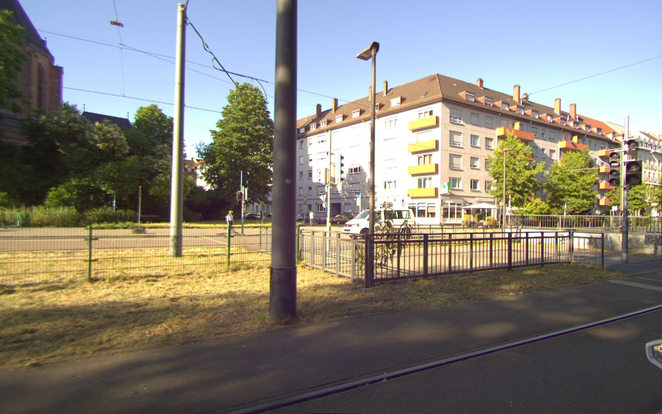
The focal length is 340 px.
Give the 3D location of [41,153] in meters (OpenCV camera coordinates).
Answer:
(-26.28, -4.87, 30.59)

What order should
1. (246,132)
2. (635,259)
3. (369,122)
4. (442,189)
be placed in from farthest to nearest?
(442,189)
(246,132)
(635,259)
(369,122)

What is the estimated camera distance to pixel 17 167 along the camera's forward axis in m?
27.2

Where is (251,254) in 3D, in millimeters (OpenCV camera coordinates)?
(-1928, 1017, 7951)

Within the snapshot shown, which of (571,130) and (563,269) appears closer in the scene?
(563,269)

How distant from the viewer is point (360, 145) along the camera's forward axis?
52788mm

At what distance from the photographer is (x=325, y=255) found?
8461 millimetres

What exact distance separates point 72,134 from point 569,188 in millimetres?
50525

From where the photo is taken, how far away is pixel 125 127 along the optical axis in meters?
29.6

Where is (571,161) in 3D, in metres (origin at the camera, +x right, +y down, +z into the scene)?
(27.70, -5.39, 39.59)

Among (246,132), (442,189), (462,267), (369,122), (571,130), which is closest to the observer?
(369,122)

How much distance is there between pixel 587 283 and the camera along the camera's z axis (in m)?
6.32

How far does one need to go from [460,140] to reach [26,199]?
44612 millimetres

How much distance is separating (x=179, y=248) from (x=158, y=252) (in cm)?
73

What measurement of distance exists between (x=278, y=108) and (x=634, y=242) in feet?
53.3

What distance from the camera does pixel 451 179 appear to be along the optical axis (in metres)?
44.3

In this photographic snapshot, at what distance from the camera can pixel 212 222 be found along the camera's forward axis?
26.7 metres

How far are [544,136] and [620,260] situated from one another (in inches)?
2098

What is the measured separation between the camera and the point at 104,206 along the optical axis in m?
27.6

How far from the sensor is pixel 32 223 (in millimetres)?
19417

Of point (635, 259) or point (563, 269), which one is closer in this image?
point (563, 269)

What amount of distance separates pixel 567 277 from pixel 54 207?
31.2 m

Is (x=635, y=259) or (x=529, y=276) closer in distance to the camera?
(x=529, y=276)
